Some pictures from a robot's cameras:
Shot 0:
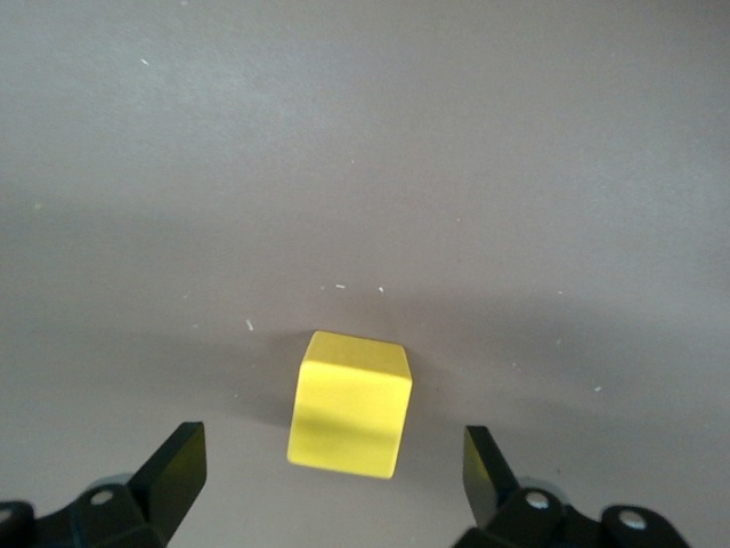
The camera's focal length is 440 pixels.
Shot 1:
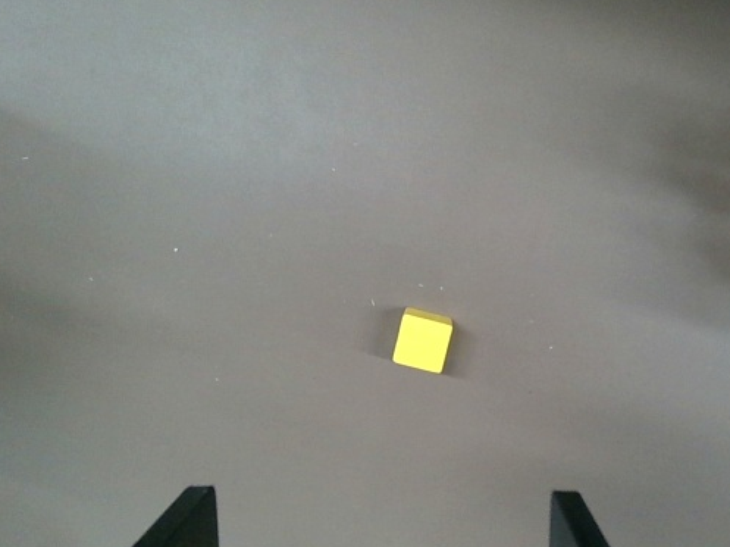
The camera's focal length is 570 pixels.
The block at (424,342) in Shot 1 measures 5.1 cm across.
